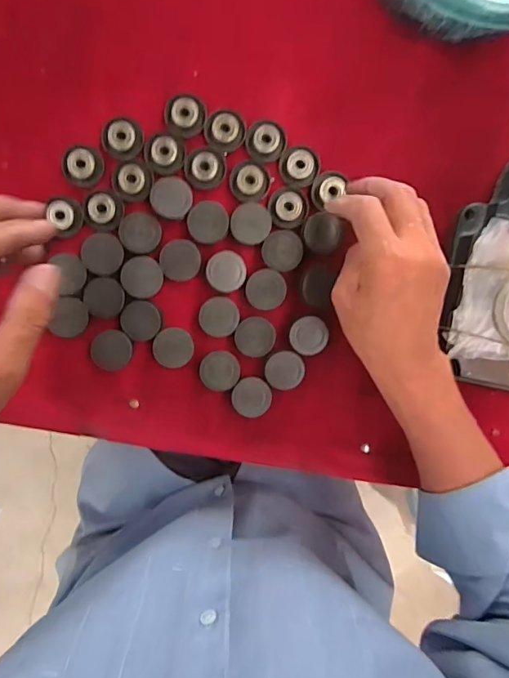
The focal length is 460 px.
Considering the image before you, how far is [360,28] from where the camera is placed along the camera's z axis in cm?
36.5

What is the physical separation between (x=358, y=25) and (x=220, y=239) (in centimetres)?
20.3

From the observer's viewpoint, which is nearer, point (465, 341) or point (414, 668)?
point (414, 668)

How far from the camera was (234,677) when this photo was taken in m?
0.258

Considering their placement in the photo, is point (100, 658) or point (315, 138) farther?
point (315, 138)

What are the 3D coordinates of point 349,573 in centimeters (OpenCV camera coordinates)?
(10.1, 25.0, 48.6)

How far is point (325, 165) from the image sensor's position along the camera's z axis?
37.7cm

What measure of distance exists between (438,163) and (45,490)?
112.0 centimetres

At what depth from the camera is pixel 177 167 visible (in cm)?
37.3

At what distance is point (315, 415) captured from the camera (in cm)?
40.7

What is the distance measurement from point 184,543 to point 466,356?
10.95 inches

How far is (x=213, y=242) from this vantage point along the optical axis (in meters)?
0.372

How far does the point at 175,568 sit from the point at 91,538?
18.2 centimetres

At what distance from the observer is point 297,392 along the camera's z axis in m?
0.402

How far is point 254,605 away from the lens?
31.7 centimetres

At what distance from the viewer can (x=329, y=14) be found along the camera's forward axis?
1.186ft

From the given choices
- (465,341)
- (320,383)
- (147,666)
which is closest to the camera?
(147,666)

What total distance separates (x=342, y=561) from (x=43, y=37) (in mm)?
562

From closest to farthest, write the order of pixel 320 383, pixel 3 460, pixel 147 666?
pixel 147 666 → pixel 320 383 → pixel 3 460

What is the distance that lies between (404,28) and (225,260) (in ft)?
0.774

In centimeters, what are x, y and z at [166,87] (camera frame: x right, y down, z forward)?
(-7.2, -20.4, 37.1)

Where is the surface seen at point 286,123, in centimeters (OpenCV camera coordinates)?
(2.6, -17.6, 37.4)

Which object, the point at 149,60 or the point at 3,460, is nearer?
the point at 149,60
